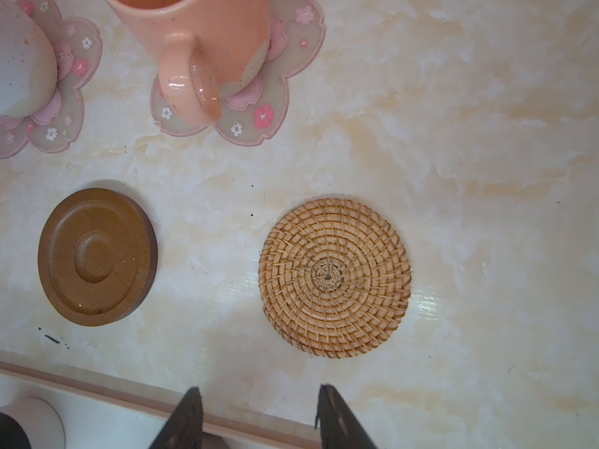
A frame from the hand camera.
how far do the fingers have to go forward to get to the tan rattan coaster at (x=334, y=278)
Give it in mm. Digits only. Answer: 110
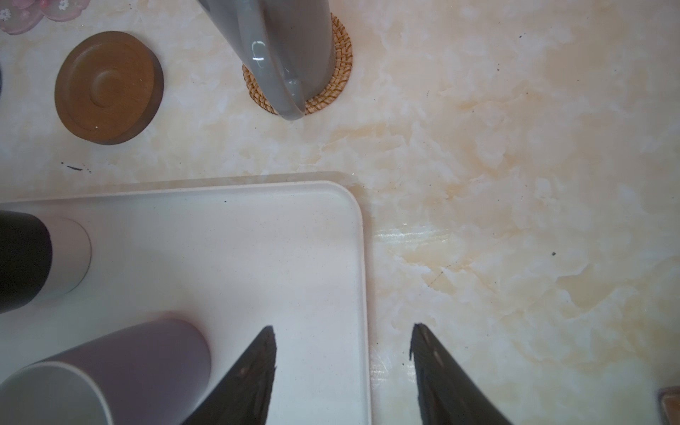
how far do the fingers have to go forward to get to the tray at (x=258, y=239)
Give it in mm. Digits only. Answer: 117
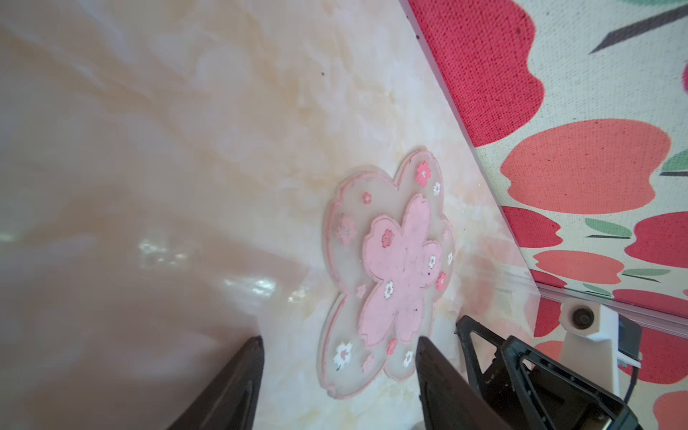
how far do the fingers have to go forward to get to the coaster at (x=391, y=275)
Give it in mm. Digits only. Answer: 60
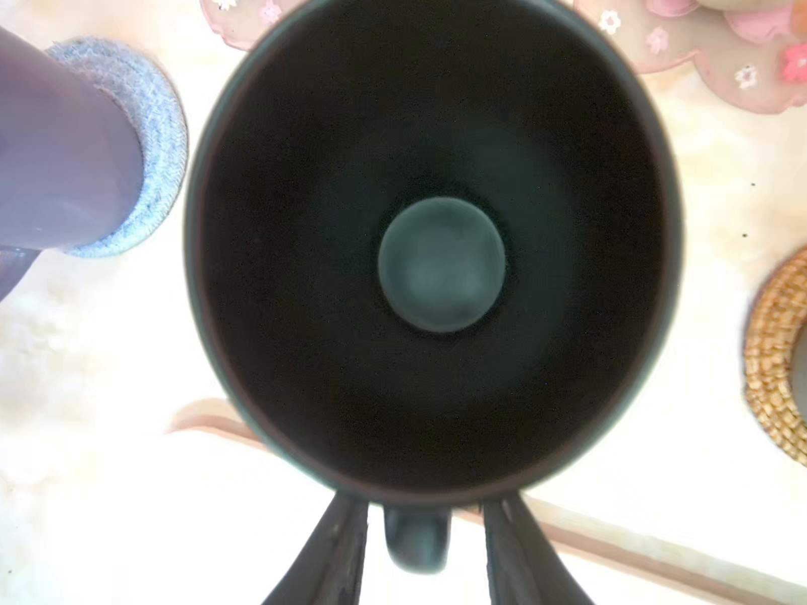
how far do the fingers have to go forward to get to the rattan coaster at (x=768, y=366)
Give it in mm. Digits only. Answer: 59
